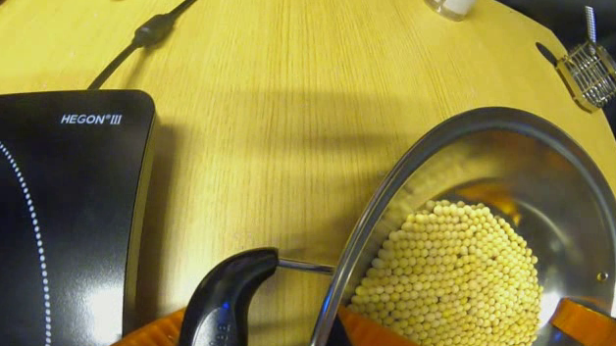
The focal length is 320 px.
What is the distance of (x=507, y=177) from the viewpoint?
0.191m

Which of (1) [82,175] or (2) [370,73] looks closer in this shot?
(1) [82,175]

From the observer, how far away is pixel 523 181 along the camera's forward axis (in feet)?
0.626

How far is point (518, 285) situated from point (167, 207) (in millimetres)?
254

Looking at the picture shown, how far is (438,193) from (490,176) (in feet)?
0.140

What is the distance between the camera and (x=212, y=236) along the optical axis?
0.516ft

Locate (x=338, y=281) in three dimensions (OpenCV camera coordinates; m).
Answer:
(0.012, 0.044, 0.107)

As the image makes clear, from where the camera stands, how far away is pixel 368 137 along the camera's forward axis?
8.18 inches

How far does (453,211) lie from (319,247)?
0.327 feet

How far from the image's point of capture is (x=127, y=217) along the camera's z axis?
0.101 meters

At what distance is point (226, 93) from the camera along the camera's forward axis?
0.199 m

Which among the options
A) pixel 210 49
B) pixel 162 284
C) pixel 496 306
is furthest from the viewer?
pixel 210 49

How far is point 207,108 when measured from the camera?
0.627 ft

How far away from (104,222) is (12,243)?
4.9 cm

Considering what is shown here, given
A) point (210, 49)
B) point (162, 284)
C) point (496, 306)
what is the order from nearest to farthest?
point (162, 284) → point (496, 306) → point (210, 49)

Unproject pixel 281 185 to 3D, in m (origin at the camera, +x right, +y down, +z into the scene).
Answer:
(-0.015, 0.008, 0.179)

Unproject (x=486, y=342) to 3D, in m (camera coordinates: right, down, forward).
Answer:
(0.127, 0.127, 0.160)

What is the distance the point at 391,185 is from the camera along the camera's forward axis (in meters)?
0.120

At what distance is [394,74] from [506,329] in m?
0.243

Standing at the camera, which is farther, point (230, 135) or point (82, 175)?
point (230, 135)

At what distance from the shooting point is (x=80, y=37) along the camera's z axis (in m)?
0.200

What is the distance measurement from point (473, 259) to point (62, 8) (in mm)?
460

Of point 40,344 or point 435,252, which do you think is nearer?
point 40,344
